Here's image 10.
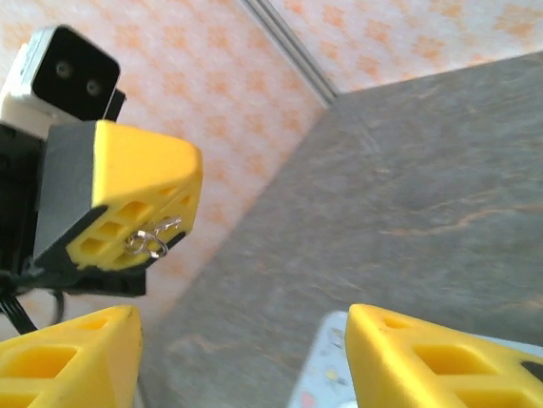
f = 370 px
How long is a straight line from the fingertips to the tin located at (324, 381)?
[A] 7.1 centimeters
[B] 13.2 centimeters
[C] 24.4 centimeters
C
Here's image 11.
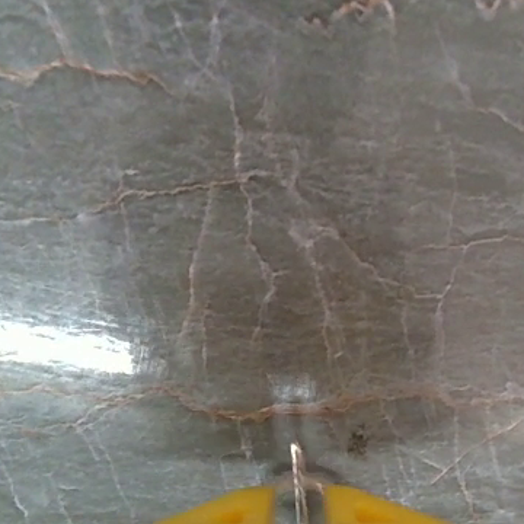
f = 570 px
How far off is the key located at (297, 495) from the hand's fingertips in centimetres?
1.5 centimeters.
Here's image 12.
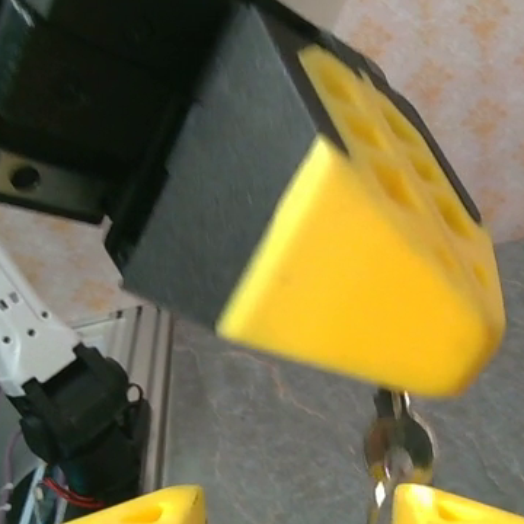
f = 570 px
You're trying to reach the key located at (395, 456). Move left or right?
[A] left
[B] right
B
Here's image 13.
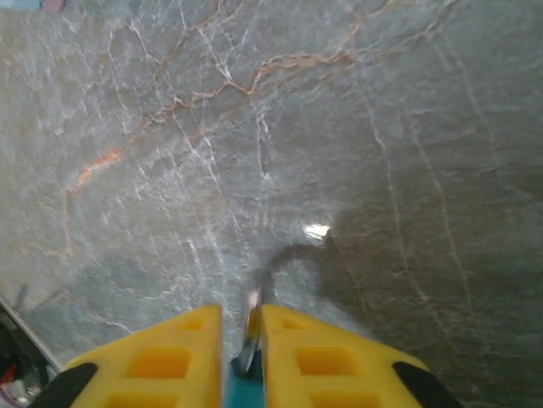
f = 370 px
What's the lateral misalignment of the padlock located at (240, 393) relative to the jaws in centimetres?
Left by 0.1 centimeters.
